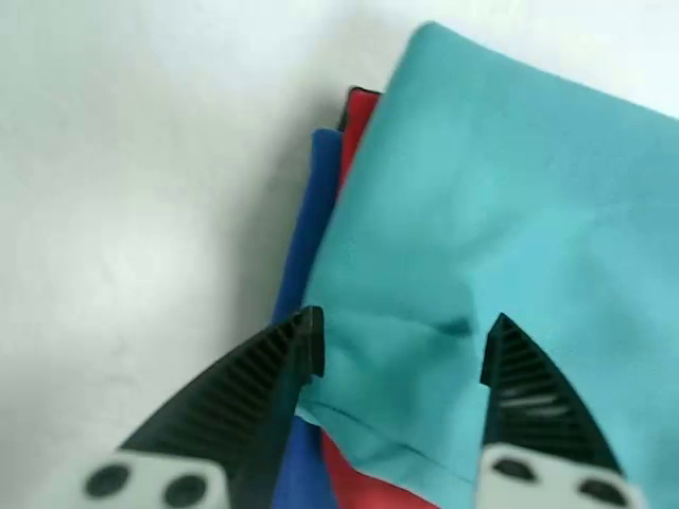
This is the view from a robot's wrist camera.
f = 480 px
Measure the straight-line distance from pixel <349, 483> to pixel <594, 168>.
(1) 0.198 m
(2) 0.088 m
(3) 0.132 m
(3)
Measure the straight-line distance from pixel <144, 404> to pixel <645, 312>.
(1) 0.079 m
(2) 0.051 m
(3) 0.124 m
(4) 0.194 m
(4)
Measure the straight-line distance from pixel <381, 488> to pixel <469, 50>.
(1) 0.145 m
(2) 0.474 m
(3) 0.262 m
(1)
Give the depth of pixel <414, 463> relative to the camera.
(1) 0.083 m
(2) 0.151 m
(2)
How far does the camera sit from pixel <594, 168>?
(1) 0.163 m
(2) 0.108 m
(1)
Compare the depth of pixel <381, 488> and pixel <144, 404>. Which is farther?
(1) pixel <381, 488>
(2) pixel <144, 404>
(2)
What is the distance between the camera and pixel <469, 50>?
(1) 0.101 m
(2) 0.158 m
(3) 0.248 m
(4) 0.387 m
(2)
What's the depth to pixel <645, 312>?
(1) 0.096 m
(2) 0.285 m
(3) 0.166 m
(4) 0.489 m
(3)
